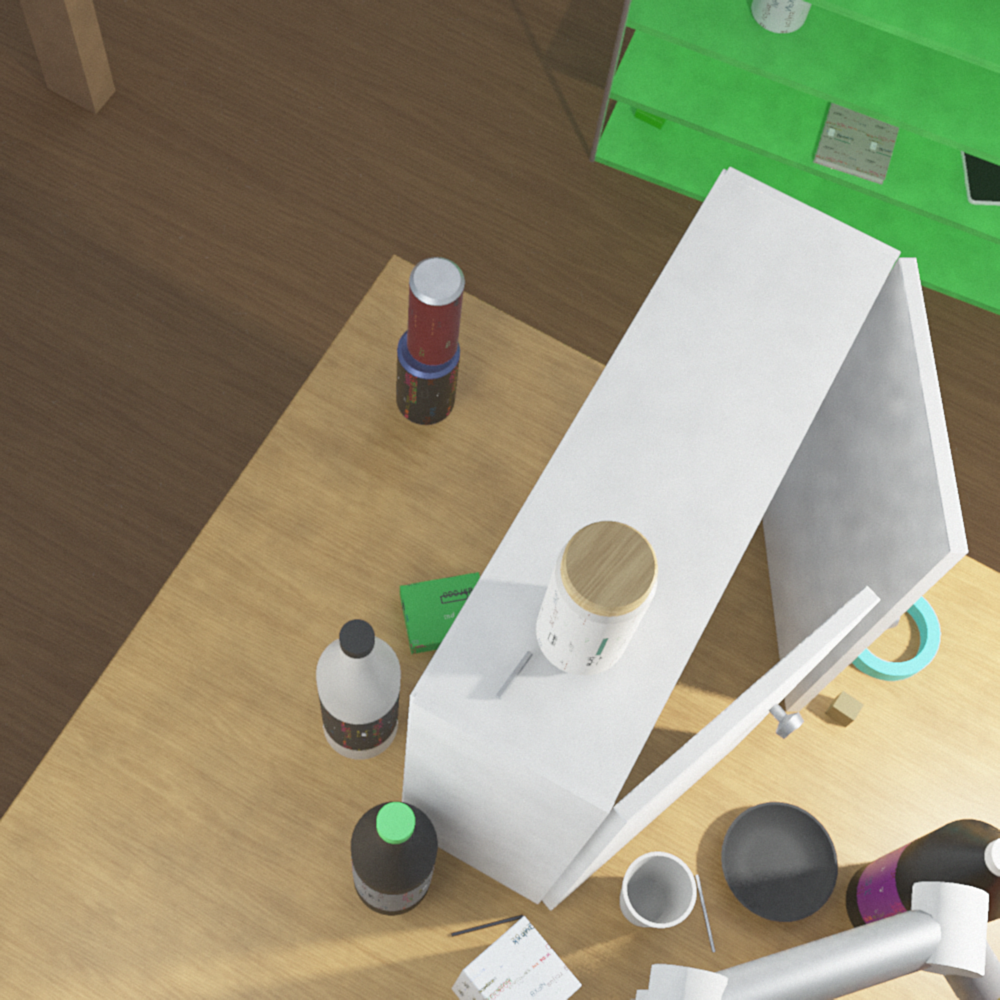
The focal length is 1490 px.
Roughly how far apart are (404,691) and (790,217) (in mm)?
632

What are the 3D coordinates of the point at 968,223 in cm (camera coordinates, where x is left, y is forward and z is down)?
(-76.8, 244.1, -45.3)

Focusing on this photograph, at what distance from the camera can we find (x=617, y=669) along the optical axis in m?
1.058

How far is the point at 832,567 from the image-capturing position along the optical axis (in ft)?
4.573

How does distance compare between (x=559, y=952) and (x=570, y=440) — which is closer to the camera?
(x=570, y=440)

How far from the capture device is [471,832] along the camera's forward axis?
132.7 centimetres

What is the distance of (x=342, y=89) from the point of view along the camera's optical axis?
2682mm

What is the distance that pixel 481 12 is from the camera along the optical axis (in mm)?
2772

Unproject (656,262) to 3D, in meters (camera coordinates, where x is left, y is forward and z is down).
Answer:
(-0.273, 2.595, -0.414)

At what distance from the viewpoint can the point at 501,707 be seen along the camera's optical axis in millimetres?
1041

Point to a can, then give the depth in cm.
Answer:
[425, 387], 156.2 cm

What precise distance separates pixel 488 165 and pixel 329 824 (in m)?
1.490

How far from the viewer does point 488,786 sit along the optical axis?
1136mm

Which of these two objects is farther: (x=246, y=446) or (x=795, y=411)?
(x=246, y=446)

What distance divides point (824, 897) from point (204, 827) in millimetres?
615

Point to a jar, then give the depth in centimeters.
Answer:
(596, 597), 92.2 centimeters

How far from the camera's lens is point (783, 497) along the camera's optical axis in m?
1.554

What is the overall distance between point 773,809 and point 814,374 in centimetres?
53.3
